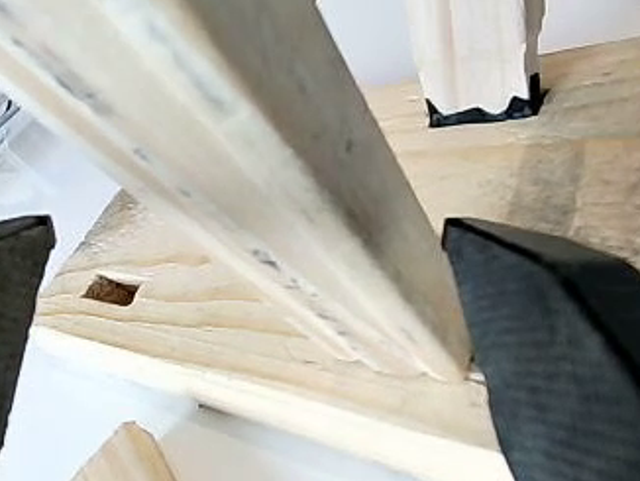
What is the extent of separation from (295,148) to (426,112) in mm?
116

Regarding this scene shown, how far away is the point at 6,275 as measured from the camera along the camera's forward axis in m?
0.08

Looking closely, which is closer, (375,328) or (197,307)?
(375,328)

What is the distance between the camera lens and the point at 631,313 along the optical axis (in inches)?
2.59

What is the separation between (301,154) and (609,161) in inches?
3.71

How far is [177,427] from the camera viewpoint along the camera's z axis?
0.684 feet

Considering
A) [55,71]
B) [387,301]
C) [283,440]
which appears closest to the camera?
[55,71]

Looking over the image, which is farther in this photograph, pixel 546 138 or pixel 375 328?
pixel 546 138

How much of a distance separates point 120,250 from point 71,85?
160 mm

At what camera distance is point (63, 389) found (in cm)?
25.4

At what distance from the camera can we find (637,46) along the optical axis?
0.548 feet

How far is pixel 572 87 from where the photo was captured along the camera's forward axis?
16.8 centimetres

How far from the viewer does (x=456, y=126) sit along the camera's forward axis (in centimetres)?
18.0

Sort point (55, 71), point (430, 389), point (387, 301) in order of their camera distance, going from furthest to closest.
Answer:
point (430, 389) → point (387, 301) → point (55, 71)

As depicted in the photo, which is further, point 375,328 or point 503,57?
point 503,57

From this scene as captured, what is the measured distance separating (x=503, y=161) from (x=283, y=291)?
0.257 feet

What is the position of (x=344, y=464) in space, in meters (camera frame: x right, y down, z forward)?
(0.006, 0.061, 0.170)

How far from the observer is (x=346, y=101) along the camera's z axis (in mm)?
92

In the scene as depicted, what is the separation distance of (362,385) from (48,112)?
98 millimetres

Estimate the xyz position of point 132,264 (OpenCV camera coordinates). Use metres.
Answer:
(-0.070, 0.009, 0.215)

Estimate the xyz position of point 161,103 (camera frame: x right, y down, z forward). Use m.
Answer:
(-0.021, -0.018, 0.074)

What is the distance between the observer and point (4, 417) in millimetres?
79
